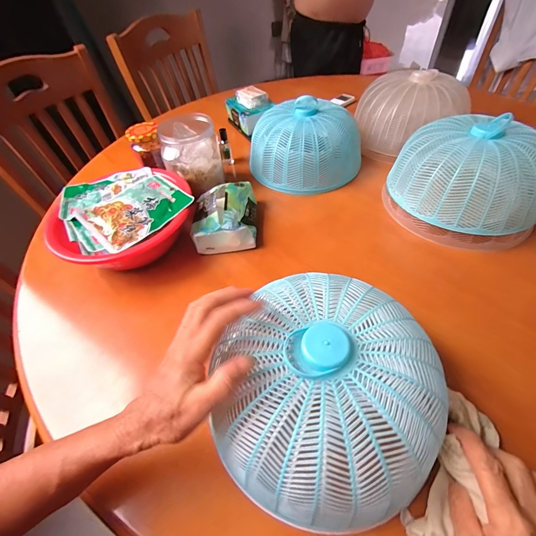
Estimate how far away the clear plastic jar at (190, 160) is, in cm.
58.2
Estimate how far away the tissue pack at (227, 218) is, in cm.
53.3
